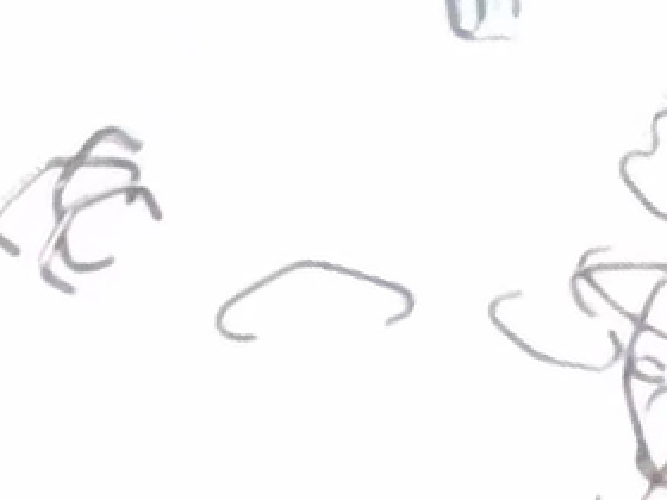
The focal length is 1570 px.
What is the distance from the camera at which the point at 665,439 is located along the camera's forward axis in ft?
1.14

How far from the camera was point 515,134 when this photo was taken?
38.1 cm

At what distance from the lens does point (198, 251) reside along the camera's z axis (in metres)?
0.37

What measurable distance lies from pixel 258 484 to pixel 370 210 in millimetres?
71

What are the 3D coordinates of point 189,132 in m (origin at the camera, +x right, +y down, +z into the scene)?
(-0.035, -0.028, 0.384)

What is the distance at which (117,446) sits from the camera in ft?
1.16

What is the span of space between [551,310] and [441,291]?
0.03 metres

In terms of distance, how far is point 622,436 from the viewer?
348mm

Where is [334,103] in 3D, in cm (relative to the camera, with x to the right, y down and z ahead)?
(0.0, -3.6, 38.7)

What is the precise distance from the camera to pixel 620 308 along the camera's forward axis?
1.183 feet

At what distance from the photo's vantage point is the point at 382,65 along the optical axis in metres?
0.39

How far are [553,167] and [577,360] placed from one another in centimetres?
5.0

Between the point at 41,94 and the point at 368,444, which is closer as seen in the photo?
the point at 368,444

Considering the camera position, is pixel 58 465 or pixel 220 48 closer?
pixel 58 465

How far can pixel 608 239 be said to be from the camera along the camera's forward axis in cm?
36.8

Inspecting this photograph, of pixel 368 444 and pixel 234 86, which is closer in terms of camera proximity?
pixel 368 444

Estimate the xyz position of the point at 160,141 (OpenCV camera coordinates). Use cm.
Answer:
(-4.1, -2.6, 38.4)

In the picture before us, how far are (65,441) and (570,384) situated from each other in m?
0.11

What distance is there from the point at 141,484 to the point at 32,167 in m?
0.08

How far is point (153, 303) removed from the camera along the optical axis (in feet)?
1.21

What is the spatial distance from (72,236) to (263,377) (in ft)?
0.19
